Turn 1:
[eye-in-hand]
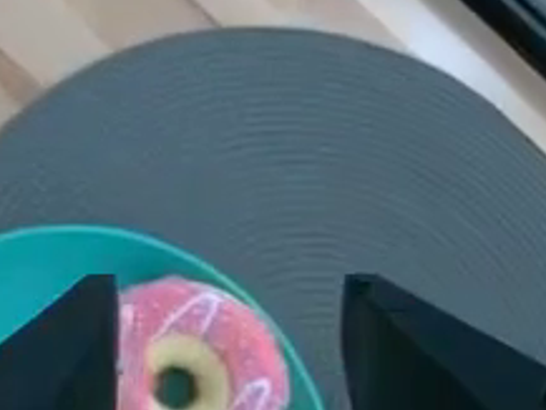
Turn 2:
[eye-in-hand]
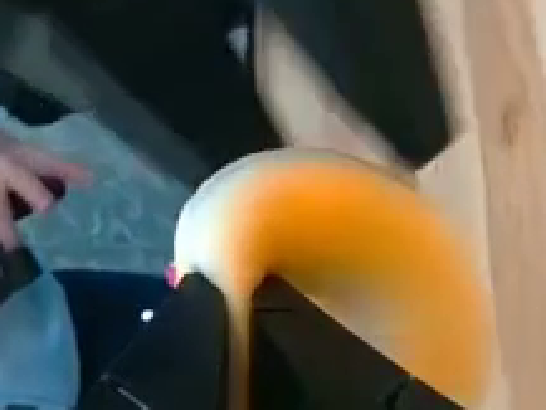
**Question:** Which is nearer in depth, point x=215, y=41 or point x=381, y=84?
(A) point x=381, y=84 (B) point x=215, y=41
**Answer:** A

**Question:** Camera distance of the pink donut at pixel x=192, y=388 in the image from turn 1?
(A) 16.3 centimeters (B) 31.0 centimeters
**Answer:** B

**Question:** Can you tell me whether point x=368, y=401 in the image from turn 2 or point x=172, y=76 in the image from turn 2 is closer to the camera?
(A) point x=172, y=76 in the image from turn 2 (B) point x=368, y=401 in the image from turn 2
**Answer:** B

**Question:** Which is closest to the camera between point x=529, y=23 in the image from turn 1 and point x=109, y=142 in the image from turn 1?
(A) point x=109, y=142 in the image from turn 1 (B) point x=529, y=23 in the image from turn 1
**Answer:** A

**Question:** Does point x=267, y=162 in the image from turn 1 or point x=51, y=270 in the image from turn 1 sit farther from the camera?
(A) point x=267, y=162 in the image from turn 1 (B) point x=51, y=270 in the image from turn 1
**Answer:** A

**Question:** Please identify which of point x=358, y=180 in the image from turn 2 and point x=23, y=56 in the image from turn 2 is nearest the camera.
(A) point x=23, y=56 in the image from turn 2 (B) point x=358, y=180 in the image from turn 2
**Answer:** B

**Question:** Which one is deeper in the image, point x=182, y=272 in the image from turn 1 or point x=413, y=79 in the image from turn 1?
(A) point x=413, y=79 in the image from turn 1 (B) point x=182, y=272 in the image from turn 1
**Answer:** A

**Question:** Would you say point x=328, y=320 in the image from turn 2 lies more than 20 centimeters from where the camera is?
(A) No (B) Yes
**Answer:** A

